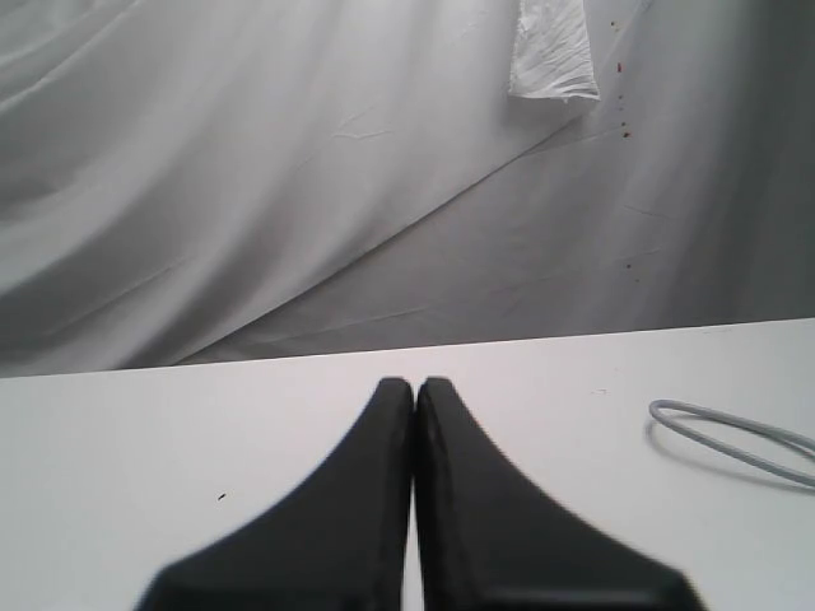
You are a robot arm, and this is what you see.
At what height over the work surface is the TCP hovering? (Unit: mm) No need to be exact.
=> 231 mm
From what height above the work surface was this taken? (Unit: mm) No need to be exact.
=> 298 mm
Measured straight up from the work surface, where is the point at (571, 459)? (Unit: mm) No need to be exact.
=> 0 mm
